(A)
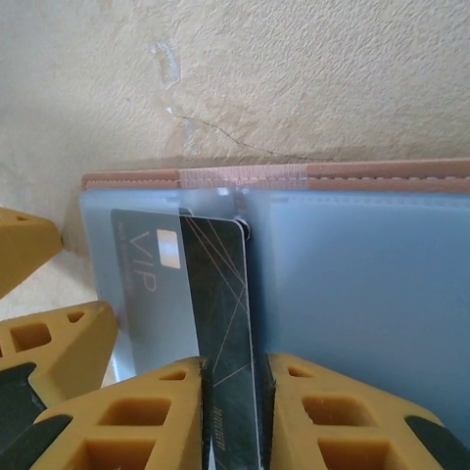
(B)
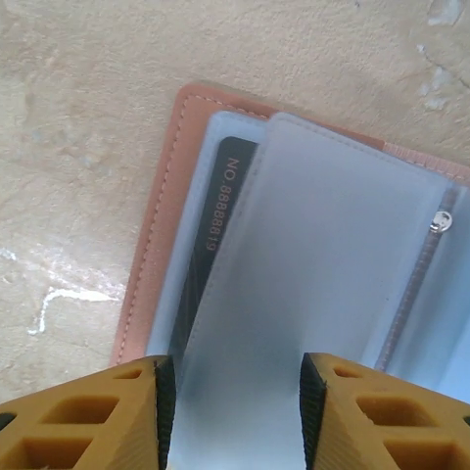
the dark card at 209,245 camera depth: 4 inches.
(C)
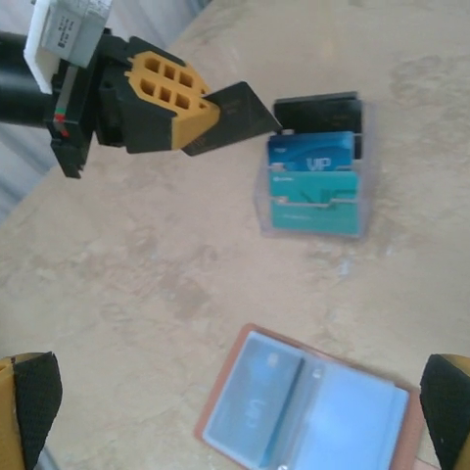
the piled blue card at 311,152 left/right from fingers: 3 inches right.
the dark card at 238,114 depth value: 10 inches.
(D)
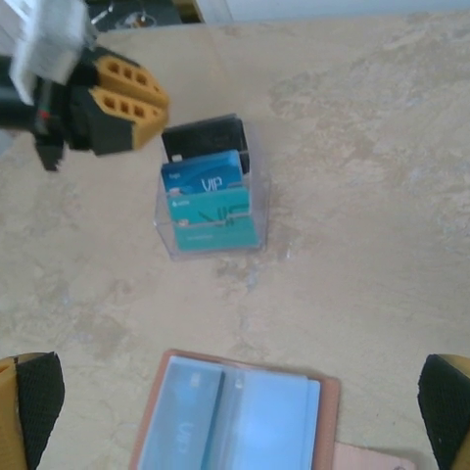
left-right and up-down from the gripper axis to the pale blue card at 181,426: 2 inches left, 8 inches down.
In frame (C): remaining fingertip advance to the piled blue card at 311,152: 12 inches.
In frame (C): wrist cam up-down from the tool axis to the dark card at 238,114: 1 inch up.
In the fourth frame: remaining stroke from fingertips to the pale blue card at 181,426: 5 inches.
